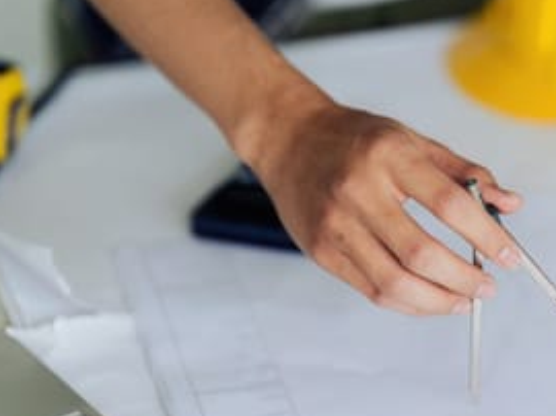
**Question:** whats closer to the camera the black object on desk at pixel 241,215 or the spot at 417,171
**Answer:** The spot at 417,171.

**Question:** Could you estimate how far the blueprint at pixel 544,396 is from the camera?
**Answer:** 138.3 centimetres.

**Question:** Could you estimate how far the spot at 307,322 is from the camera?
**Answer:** 144.8 centimetres.

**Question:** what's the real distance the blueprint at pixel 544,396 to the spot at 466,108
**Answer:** 37.7 centimetres.

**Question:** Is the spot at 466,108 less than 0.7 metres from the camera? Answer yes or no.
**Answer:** No.

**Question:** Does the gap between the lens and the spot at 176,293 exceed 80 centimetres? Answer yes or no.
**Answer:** Yes.

